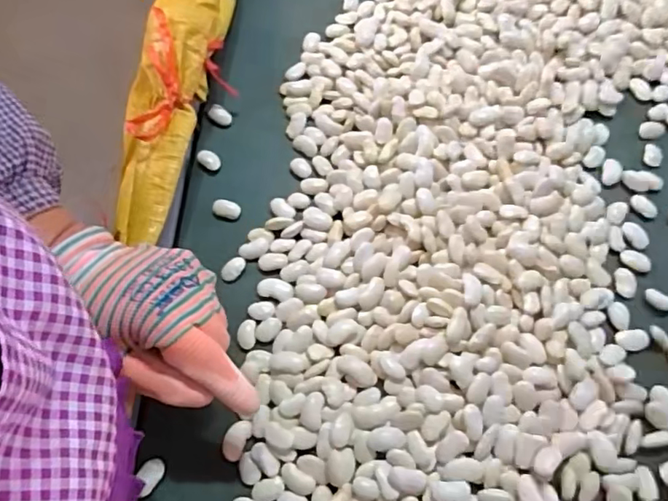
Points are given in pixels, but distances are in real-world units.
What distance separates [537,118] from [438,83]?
0.280 ft

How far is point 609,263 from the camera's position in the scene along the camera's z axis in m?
0.415

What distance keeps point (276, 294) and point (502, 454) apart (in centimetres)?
18.5

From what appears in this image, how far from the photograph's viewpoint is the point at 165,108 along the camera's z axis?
0.405m

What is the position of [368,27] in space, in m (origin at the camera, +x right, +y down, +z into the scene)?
(0.031, -0.200, 0.497)

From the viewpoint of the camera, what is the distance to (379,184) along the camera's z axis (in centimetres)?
43.1

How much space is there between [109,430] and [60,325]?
5.0cm

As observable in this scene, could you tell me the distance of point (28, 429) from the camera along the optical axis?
196 mm

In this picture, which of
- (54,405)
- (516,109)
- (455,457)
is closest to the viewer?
(54,405)

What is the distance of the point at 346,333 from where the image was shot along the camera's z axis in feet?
1.265

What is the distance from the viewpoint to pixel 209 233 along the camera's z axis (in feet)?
1.390

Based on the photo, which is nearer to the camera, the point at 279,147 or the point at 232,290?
the point at 232,290

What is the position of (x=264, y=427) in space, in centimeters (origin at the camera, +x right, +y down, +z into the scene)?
(-4.5, 11.6, 36.3)

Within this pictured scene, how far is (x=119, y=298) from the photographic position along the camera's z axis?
0.980 feet

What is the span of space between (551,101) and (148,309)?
0.359 metres

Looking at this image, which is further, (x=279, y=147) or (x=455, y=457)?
(x=279, y=147)

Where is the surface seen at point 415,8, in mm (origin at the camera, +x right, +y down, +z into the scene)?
(73, -218, 502)

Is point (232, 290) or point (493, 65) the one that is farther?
point (493, 65)

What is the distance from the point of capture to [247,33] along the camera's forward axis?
1.651 feet

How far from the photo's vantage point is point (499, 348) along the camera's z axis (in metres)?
0.377

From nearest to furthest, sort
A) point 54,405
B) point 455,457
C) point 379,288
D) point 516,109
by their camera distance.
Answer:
point 54,405
point 455,457
point 379,288
point 516,109

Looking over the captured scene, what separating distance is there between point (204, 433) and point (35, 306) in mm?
201

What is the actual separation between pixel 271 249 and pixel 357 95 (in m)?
0.153
